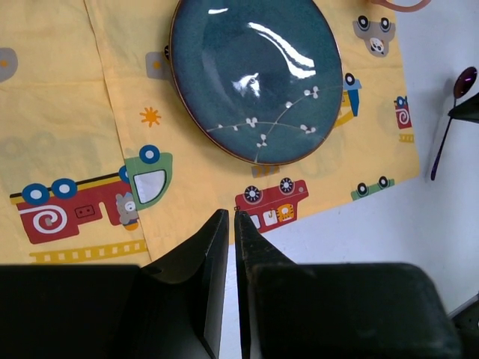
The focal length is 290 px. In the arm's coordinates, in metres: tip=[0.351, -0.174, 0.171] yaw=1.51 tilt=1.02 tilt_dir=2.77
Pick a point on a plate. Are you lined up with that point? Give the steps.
Plate: at (257, 63)
Spot straight below the gripper: (166, 208)
Gap right in the image ≈ 0.097 m
Gap up in the image ≈ 0.162 m
Image right, in the arm's axes = (cos(yaw), sin(yaw)) = (cos(1.51), sin(1.51)) = (0.061, 0.998)
Image up, in the arm's axes = (-sin(yaw), cos(yaw)) = (-0.998, 0.061)
Move = gap right × image right + gap up × image up = 0.097 × (0.061, 0.998) + 0.162 × (-0.998, 0.061) = (-0.156, 0.107) m
Goal = tip + move = (0.351, -0.174) + (-0.156, 0.107) = (0.195, -0.067) m
Distance to move = √((-0.156)² + 0.107²) = 0.189 m
Lined up (within 0.02 m)? 0.189 ≥ 0.02, so no
